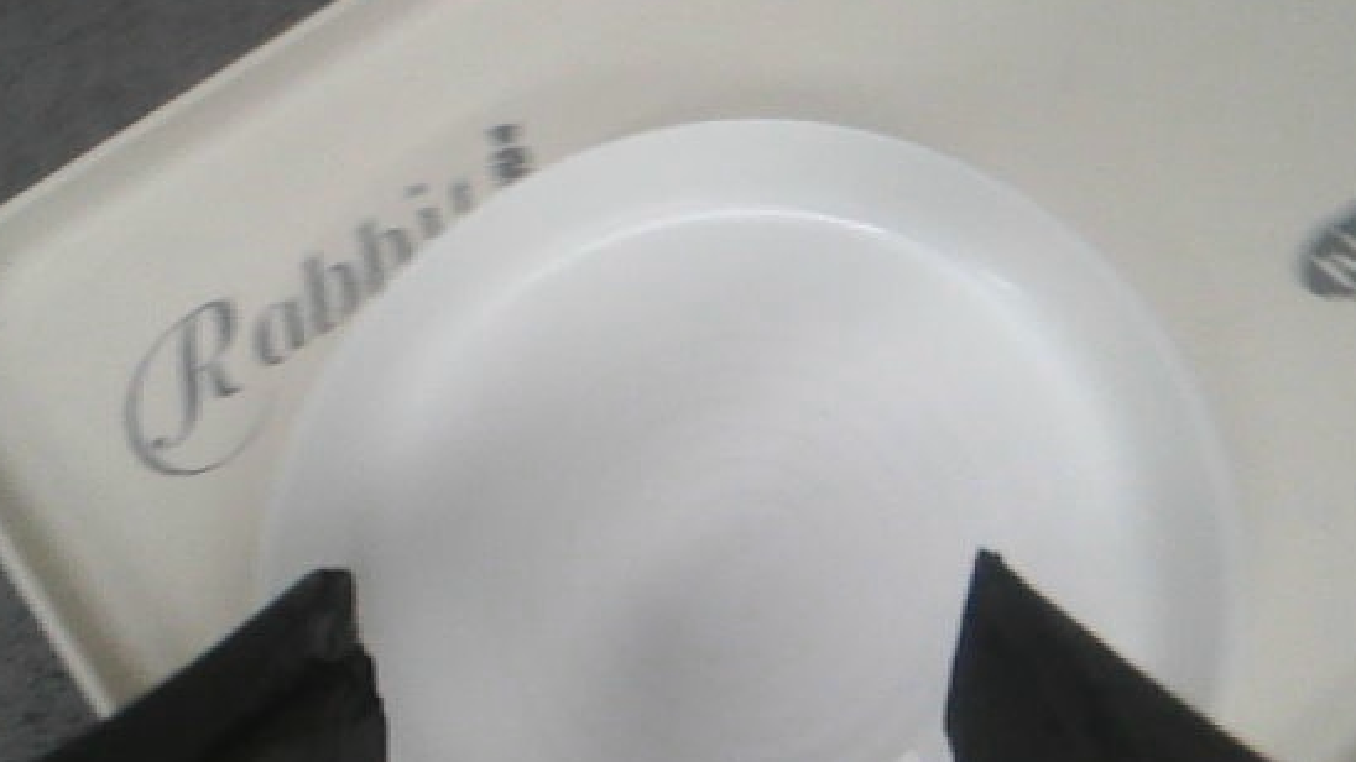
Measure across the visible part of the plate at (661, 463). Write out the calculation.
Actual size ~ 18.8 cm
Edges: (261, 577), (1235, 577)
Apparent size = 1235 - 261 = 974 px
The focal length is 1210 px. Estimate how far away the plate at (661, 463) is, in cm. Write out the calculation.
Distance from the camera = focal length * actual size / apparent size = 1210 * 18.8 / 974 = 23.4 cm
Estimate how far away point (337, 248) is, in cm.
26.3
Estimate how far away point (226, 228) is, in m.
0.263
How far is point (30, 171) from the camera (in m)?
0.268
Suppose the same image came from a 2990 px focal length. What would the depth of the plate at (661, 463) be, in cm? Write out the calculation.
Distance from the camera = focal length * actual size / apparent size = 2990 * 18.8 / 974 = 57.7 cm
